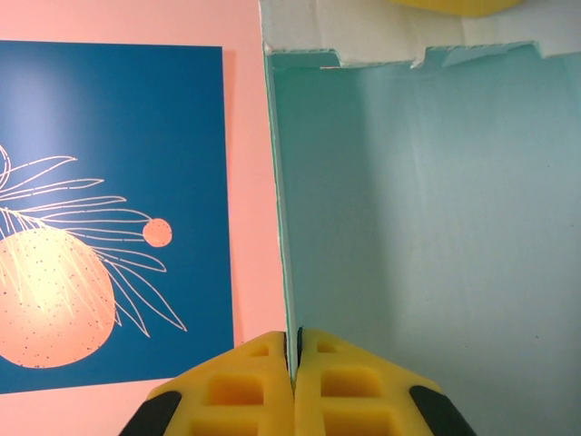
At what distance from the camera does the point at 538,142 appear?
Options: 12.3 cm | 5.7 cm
12.3 cm
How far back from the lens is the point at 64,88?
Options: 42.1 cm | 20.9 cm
42.1 cm
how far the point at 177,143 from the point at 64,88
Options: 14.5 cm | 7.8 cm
14.5 cm
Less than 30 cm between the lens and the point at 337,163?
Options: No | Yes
Yes
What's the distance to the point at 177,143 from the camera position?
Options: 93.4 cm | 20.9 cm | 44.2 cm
44.2 cm
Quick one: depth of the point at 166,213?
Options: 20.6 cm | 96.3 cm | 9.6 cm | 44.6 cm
44.6 cm
